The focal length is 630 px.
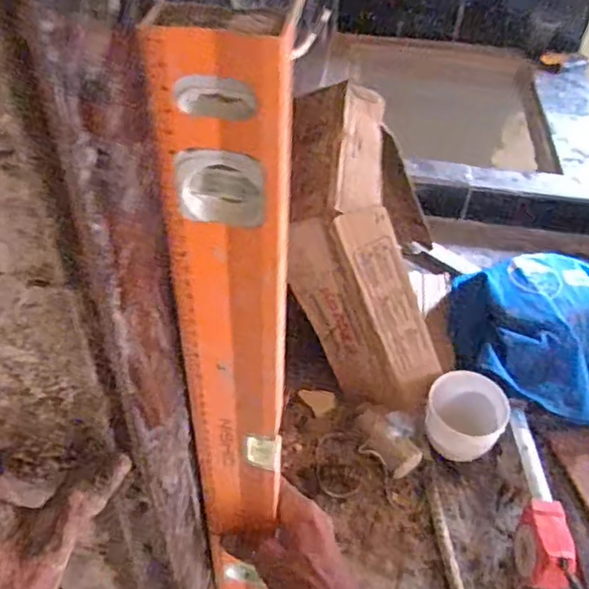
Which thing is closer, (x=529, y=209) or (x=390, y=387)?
(x=390, y=387)

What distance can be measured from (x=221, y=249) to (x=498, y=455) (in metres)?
0.616

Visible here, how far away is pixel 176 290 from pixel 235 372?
7.3 centimetres

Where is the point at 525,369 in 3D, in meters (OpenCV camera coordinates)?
(0.305, 0.100, 0.837)

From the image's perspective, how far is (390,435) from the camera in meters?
0.775

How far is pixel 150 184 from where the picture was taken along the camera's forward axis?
283mm

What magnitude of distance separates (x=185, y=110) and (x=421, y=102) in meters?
1.502

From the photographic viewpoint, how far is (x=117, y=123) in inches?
9.25

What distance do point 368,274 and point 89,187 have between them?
1.652ft

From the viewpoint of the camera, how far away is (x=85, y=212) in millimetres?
222

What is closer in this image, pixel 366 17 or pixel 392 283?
pixel 392 283

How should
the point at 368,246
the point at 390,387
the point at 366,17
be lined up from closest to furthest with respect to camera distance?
the point at 368,246 < the point at 390,387 < the point at 366,17

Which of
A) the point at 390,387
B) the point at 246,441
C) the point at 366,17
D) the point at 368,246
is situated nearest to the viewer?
the point at 246,441

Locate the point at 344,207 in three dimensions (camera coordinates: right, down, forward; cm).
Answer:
(5.2, -9.1, 66.2)

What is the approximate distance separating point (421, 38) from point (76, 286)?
60.03 inches

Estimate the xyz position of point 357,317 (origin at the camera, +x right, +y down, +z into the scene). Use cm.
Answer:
(7.4, 2.7, 74.3)

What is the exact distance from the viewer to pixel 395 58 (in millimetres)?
1597

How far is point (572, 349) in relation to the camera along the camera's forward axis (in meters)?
0.845

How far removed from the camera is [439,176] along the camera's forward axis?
43.22 inches

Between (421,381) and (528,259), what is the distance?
0.976ft

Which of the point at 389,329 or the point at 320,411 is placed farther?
the point at 320,411

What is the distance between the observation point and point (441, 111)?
5.467 feet

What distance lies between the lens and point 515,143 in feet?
5.374
